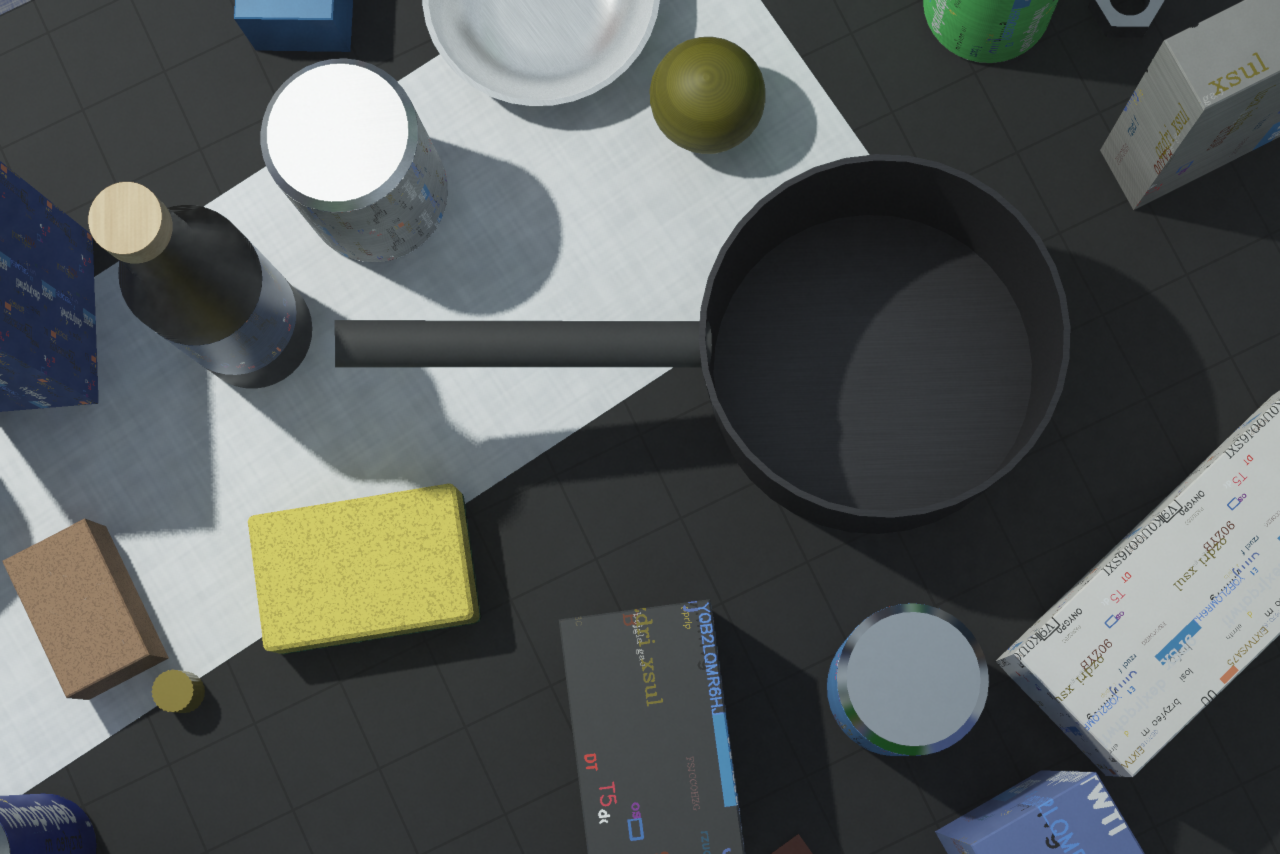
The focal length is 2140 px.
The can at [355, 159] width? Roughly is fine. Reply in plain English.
Close to 0.07 metres.
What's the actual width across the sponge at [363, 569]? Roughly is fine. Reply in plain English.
The sponge at [363, 569]: about 0.07 metres.
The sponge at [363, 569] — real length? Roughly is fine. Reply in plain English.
That's around 0.11 metres.
